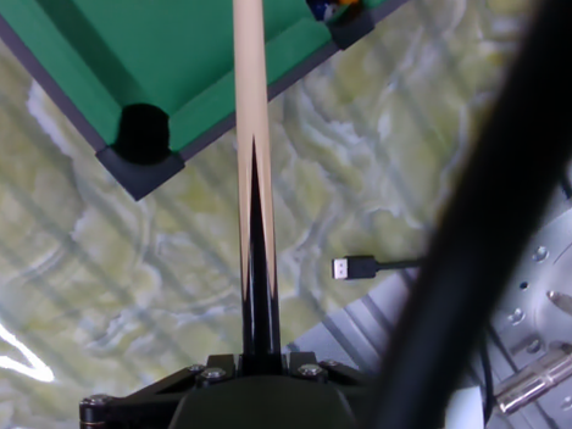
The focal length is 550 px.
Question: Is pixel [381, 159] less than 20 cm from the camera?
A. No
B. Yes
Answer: A

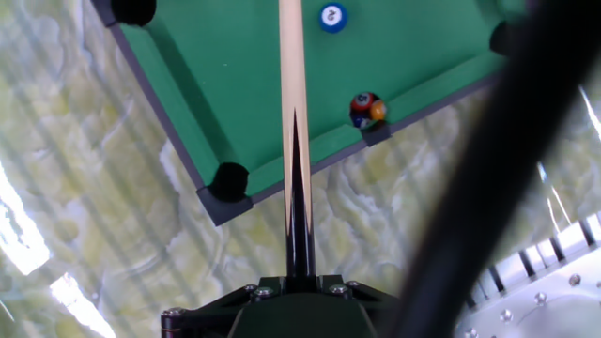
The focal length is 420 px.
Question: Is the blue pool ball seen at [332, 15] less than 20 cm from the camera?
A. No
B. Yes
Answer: A

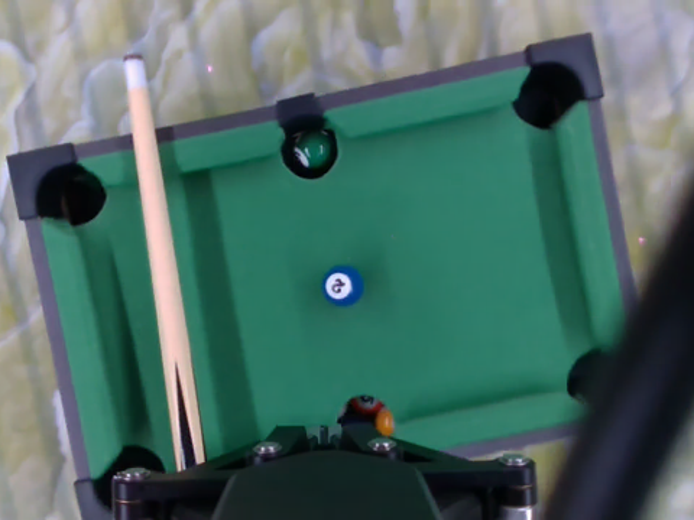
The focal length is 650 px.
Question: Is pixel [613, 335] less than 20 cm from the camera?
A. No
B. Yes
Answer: A

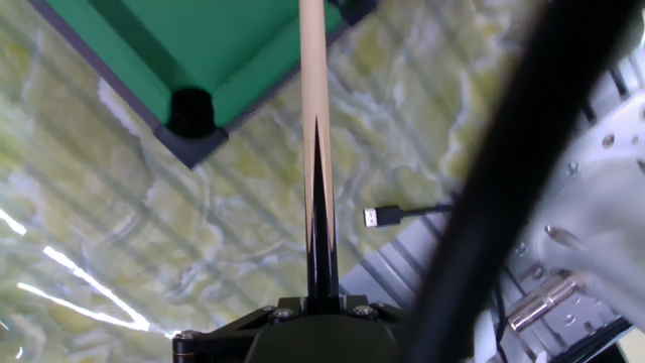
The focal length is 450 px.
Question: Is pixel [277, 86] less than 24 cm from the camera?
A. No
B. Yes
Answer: A

